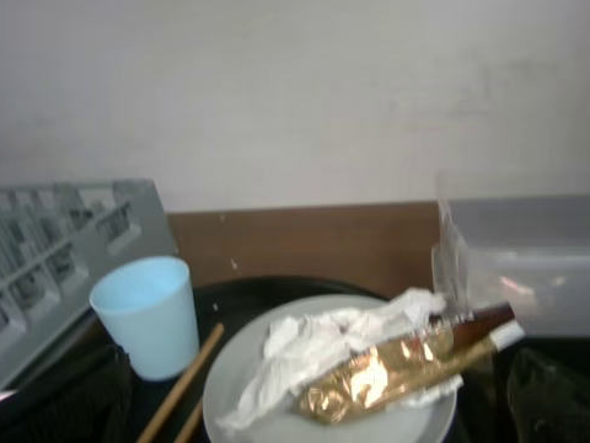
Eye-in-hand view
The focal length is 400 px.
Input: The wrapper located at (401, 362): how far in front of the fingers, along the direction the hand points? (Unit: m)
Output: Around 0.137 metres forward.
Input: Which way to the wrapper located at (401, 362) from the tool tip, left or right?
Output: I'm going with right.
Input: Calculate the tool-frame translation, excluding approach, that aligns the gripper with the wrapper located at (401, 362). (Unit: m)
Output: Move the gripper 0.057 metres right and 0.131 metres down.
